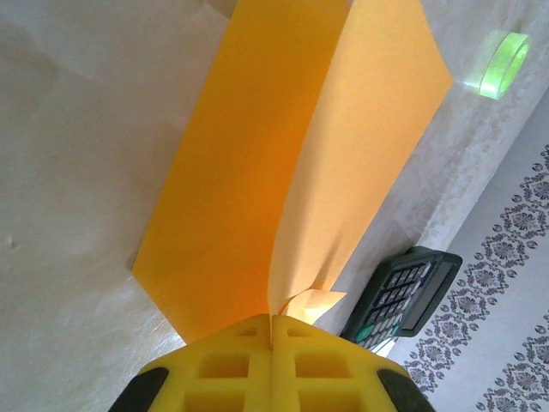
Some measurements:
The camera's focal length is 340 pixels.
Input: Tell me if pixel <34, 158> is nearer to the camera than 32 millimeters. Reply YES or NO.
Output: NO.
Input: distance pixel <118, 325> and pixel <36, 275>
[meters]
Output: 0.035
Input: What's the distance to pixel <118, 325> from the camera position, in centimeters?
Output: 10.6
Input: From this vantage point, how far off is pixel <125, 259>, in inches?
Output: 3.7
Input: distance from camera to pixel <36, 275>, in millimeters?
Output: 78
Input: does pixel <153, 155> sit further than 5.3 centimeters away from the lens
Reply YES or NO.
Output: YES.
